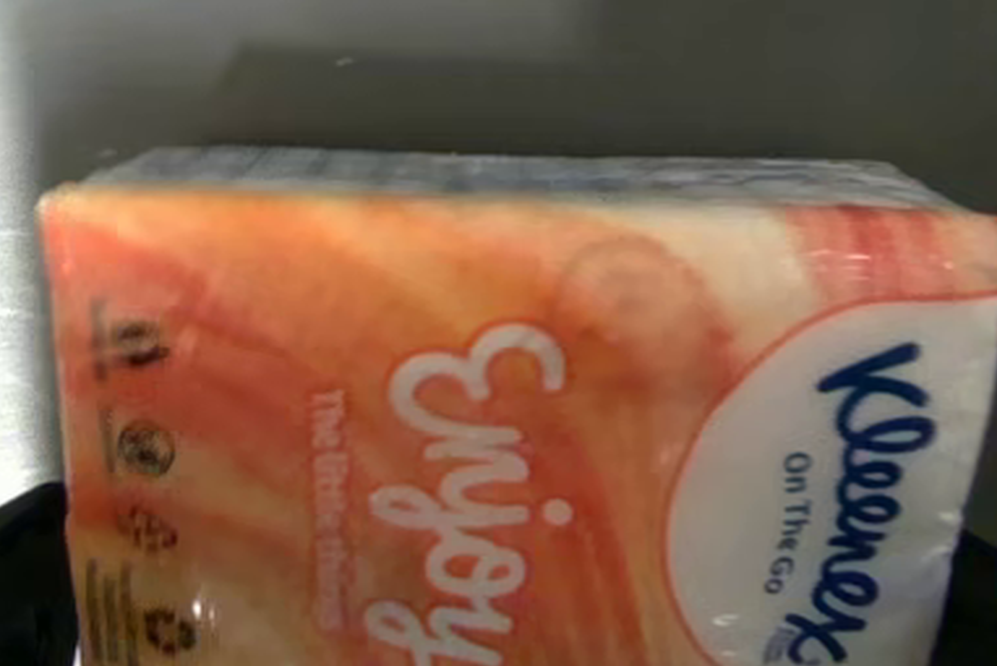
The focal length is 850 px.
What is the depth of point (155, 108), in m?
0.083
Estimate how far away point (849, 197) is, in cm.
6.6
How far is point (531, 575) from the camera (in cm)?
6.9
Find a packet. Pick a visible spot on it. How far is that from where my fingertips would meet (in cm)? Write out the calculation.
Where the fingertips would meet: at (447, 533), depth ≈ 9.5 cm
Packet: at (523, 416), depth ≈ 6.6 cm
Ahead = object depth − fingertip depth = 6.6 − 9.5 = -2.9 cm
Right of the fingertips ≈ 0.6 cm
Down from the fingertips ≈ -1.9 cm
Total distance = √(ahead² + right² + down²) = √((-2.9)² + 0.6² + (-1.9)²) = 3.5 cm
